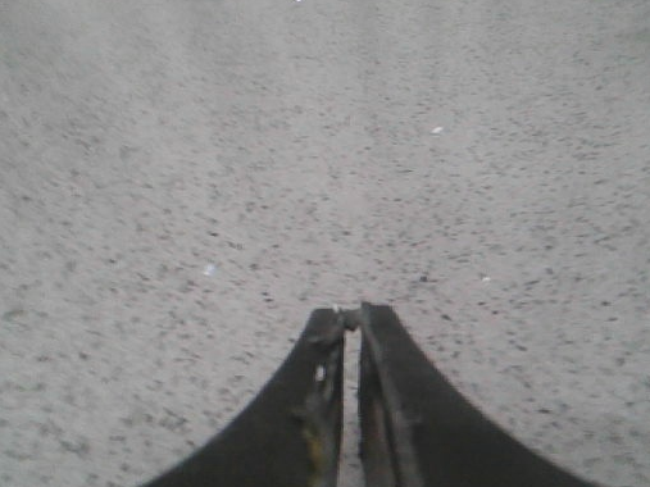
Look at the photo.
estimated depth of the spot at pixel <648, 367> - 16.5cm
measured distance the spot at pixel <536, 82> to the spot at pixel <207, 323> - 20.3cm
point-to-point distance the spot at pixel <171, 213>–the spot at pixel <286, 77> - 12.3cm
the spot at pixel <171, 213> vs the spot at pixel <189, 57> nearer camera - the spot at pixel <171, 213>
